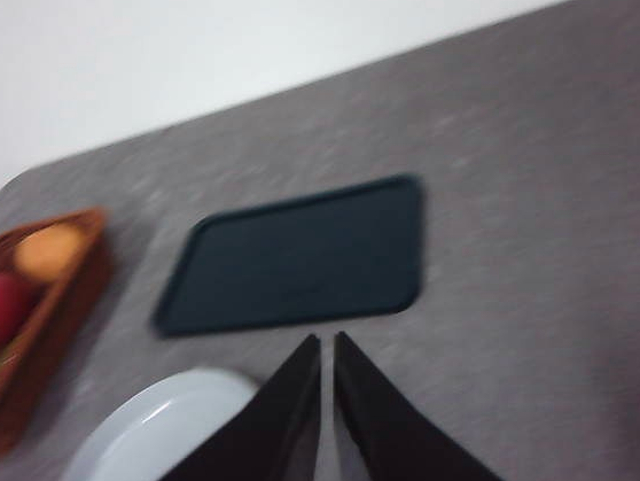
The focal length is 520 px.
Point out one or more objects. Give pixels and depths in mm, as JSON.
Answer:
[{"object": "black tray", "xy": [298, 256], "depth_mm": 486}]

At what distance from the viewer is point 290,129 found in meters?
0.680

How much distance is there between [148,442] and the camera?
0.403m

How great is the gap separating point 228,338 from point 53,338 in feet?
0.620

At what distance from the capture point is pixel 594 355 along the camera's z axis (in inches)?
12.49

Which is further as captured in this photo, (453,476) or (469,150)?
(469,150)

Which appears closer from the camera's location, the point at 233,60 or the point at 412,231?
the point at 412,231

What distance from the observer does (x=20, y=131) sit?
0.919 metres

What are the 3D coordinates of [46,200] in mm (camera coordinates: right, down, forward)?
(-439, -65, 837)

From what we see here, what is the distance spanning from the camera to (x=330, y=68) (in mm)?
746

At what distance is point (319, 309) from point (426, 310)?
3.50 inches

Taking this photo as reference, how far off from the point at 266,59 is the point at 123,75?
0.236m

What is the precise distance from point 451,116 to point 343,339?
482 mm

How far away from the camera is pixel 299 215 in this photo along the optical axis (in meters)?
0.531

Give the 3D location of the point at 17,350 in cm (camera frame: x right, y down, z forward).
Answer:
(-26.3, 9.6, 45.7)

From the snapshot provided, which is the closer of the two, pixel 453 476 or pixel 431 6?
pixel 453 476

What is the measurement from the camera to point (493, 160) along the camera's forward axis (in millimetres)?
476

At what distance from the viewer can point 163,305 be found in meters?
0.513
